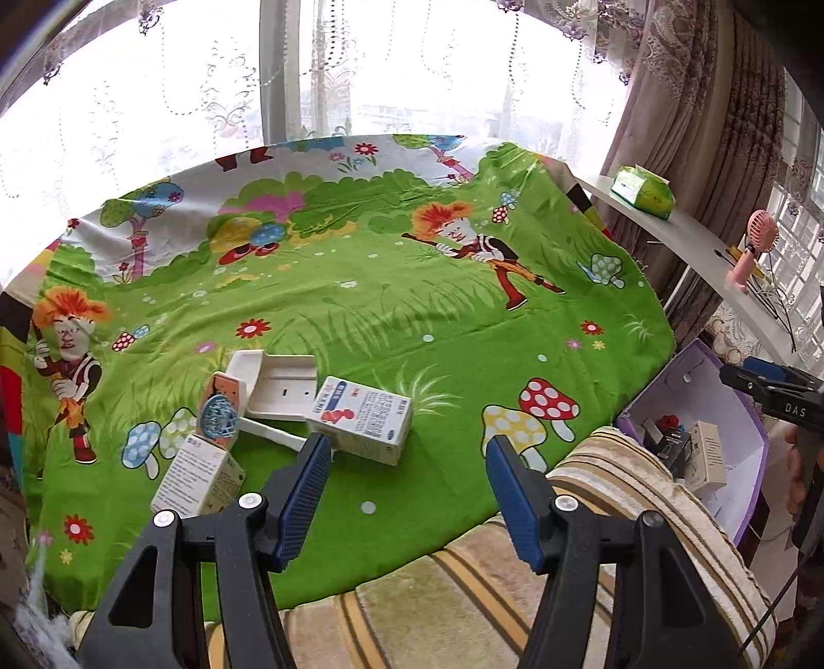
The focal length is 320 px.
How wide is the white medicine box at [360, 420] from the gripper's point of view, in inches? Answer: 3 in
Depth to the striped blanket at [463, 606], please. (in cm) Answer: 12 cm
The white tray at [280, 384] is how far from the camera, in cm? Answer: 27 cm
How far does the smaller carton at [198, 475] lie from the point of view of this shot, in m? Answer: 0.17 m
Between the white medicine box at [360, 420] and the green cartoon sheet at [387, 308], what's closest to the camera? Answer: the white medicine box
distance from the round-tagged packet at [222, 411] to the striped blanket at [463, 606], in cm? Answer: 19 cm
